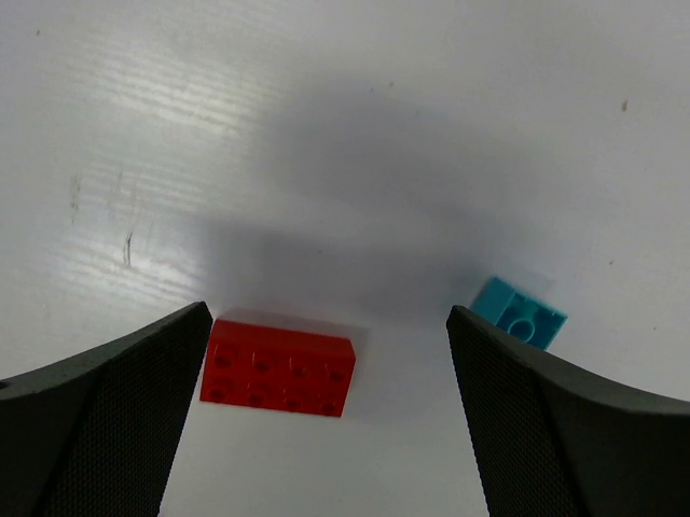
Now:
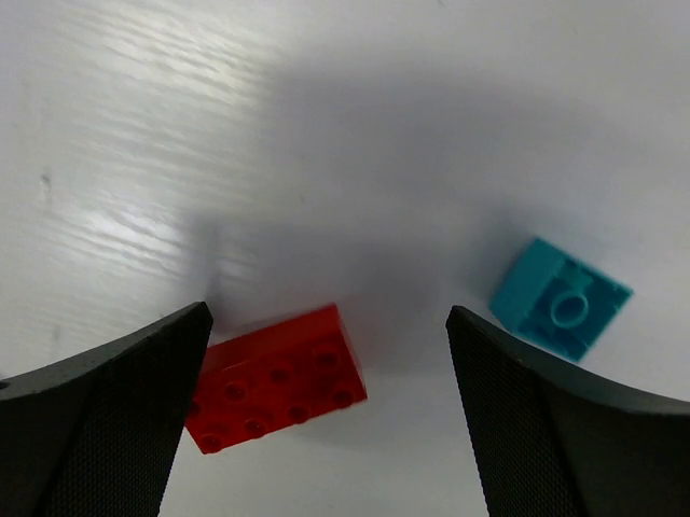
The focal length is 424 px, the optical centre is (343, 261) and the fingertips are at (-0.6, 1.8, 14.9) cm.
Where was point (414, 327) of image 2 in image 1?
[402, 345]
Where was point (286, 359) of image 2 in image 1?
[299, 359]
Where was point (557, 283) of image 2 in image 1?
[511, 312]
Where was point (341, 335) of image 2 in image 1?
[352, 362]
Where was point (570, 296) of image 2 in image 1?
[521, 321]
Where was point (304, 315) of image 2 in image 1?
[319, 335]
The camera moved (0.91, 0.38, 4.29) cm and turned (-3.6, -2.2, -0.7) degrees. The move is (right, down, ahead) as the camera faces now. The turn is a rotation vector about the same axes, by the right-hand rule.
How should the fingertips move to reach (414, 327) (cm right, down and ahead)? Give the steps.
Match in image 1: (402, 345)
Lens distortion: small
Corrected for the turn = (402, 345) rotated by (3.6, 2.2, 0.7) degrees = (417, 319)
Shift in y = 319 − 327 = -8 px, too small to triangulate
Depth by eye ≈ 15.6 cm
Right of the camera = (x − centre x) × depth / focal length = (414 − 343) × 15.6 / 424 = 2.6 cm
Down from the camera = (y − centre y) × depth / focal length = (327 − 261) × 15.6 / 424 = 2.4 cm
Offset = (right, down, depth) − fingertips = (2.6, 2.4, 15.6) − (-0.6, 1.8, 14.9) = (3.2, 0.6, 0.7) cm
Would closing now pinch that exact spot? maybe
